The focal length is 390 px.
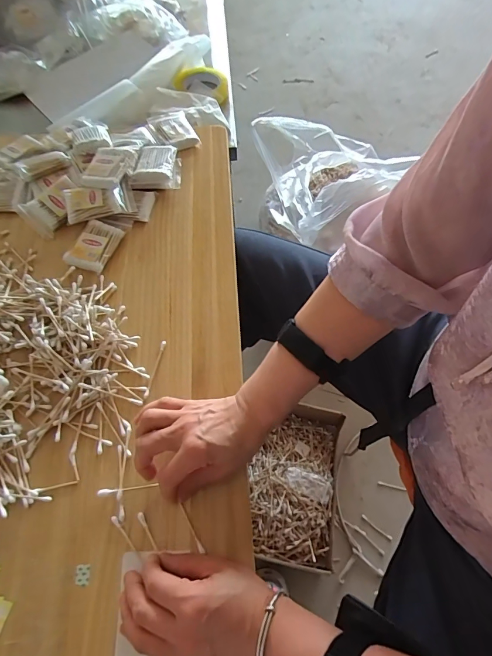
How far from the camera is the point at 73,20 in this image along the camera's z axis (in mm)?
820

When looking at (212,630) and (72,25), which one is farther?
(72,25)

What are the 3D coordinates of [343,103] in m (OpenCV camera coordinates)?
(0.365, -0.839, 1.445)

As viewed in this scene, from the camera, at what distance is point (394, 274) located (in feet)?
1.029

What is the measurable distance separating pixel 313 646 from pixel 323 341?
0.768 ft

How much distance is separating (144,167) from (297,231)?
382 mm

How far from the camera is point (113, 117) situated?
0.752m

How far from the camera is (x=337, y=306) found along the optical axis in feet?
1.137

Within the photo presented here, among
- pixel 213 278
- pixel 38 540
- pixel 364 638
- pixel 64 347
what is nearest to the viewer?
pixel 364 638

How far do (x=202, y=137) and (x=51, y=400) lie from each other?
1.567ft

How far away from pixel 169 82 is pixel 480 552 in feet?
2.967

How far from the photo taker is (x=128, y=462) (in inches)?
16.03

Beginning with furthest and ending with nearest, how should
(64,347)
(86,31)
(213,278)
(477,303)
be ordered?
(86,31), (213,278), (64,347), (477,303)

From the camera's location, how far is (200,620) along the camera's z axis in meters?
0.295

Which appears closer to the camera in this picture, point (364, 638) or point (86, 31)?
point (364, 638)

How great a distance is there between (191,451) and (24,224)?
0.428 metres

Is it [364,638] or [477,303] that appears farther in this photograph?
[364,638]

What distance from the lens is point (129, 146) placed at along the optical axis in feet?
1.932

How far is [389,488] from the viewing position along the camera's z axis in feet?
2.801

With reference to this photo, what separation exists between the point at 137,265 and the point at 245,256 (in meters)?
0.156

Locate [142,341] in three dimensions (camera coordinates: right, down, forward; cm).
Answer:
(-12.7, 1.7, 47.0)

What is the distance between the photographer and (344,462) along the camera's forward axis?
2.845 ft

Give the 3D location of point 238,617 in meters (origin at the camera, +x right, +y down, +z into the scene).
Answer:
(-0.006, 0.227, 0.303)
